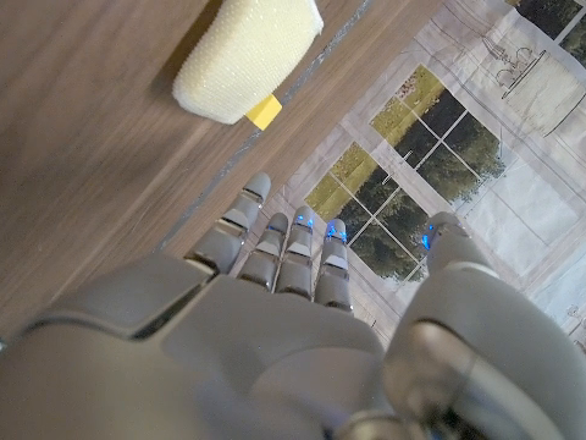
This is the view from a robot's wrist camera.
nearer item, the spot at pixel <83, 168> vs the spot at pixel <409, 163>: The spot at pixel <83, 168>.
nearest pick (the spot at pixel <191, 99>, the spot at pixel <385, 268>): The spot at pixel <191, 99>.
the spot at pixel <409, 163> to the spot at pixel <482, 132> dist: 15 cm.
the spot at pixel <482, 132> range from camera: 49 cm.
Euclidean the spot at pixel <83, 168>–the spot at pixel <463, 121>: 58 cm.
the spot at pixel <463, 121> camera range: 50 cm.
